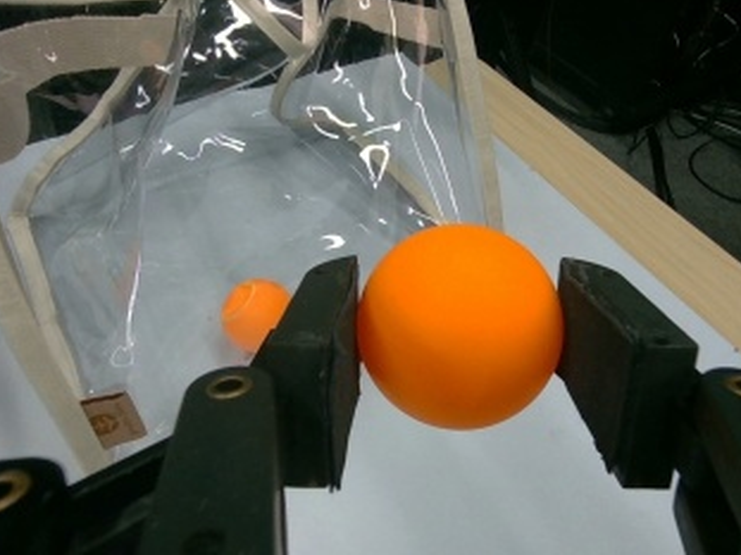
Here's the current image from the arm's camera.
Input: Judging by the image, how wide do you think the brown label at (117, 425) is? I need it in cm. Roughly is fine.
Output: 2 centimetres
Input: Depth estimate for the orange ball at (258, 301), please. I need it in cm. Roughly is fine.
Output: 28 centimetres
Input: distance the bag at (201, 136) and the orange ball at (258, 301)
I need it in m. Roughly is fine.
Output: 0.20 metres
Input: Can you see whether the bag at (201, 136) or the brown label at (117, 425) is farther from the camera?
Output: the bag
